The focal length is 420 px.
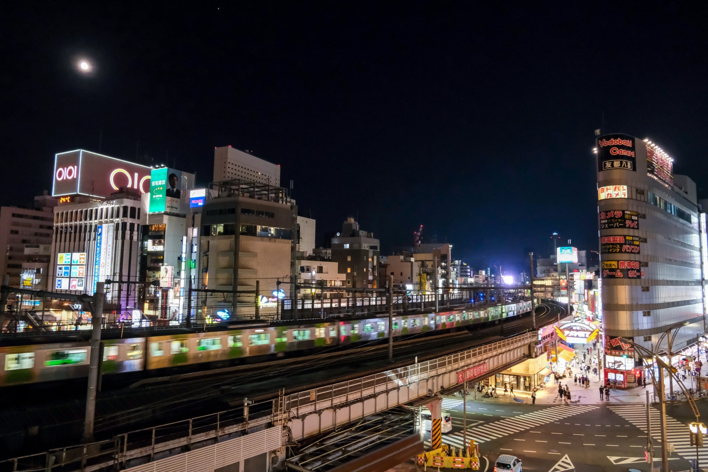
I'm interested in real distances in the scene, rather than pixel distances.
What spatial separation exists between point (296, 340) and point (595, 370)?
3851 centimetres

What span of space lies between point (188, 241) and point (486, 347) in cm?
4592

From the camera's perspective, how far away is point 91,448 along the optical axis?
385 inches

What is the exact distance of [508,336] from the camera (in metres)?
30.0

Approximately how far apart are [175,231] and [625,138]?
61495mm

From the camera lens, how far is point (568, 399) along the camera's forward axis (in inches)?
1369

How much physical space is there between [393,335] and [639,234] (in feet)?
94.4

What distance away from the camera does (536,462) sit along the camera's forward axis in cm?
2173

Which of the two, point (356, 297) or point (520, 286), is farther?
point (356, 297)

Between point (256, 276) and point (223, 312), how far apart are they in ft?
47.3

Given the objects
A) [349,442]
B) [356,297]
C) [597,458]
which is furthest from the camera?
[356,297]

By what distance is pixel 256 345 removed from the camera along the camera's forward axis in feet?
74.3

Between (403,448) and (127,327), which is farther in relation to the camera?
(127,327)

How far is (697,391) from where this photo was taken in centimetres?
3709

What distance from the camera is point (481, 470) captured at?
21000 millimetres

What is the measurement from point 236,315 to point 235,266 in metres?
13.4

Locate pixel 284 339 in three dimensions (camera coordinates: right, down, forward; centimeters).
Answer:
(-395, 589, 2409)

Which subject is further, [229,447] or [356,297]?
[356,297]

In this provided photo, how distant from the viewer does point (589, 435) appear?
26266mm

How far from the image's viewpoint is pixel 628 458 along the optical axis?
74.1 ft

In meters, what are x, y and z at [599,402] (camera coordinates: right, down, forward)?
(20.28, 13.75, 35.12)

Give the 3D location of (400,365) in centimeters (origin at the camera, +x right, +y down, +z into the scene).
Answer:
(212, 587, 1927)

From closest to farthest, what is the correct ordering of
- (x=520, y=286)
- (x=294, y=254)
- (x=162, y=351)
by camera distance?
(x=162, y=351)
(x=520, y=286)
(x=294, y=254)
